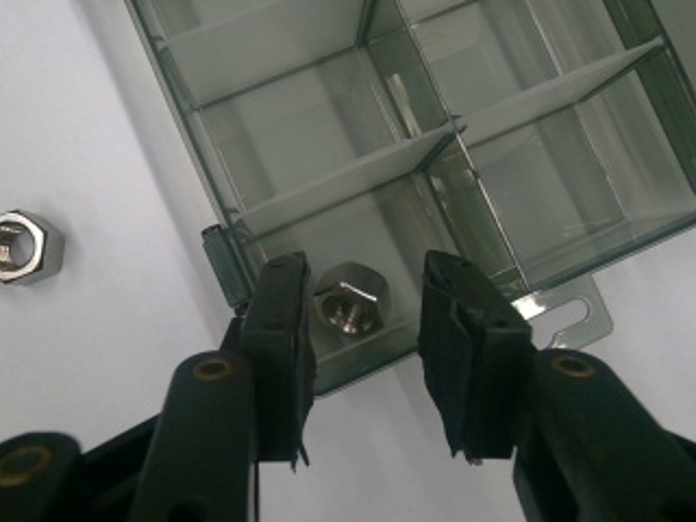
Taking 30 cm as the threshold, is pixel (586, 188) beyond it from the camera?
no
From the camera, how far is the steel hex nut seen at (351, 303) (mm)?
151 mm
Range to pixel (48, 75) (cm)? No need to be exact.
15 cm
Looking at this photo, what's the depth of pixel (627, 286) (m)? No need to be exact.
0.17 m
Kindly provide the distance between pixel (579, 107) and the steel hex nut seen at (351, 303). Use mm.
108 mm
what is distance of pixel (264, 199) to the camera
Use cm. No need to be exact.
16 cm
